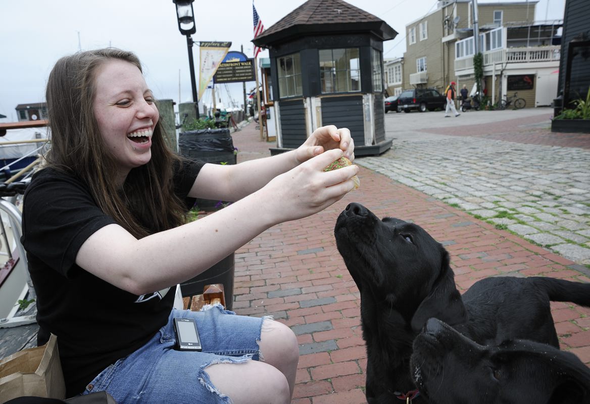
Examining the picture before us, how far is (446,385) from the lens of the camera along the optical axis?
168 cm

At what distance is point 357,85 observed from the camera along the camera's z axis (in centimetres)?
1170

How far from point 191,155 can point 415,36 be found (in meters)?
46.5

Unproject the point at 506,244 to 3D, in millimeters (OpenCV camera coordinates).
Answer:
(2454, 497, 4859)

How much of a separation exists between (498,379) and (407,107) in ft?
119

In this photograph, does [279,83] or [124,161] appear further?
[279,83]

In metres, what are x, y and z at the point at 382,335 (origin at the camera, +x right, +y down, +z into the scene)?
(0.46, 0.70, 2.20)

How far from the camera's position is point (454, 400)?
65.2 inches

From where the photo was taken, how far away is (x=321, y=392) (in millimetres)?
2793

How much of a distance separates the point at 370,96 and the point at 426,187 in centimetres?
469

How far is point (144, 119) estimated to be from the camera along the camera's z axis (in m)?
1.96

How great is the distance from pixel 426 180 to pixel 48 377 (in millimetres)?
7844

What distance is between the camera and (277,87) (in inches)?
510

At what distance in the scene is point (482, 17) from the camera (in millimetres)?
43125

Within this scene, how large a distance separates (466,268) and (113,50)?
3.80 meters

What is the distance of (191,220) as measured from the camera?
4.53 metres

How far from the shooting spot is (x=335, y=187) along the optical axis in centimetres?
149

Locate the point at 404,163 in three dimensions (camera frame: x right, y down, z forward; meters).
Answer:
(2.76, -0.96, 10.53)

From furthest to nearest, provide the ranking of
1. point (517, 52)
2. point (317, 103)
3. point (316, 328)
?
point (517, 52) → point (317, 103) → point (316, 328)

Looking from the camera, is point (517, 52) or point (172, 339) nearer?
point (172, 339)

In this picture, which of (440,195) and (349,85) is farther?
(349,85)

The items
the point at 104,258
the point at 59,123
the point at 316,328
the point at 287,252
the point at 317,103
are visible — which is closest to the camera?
the point at 104,258

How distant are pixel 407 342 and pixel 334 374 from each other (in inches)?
40.2
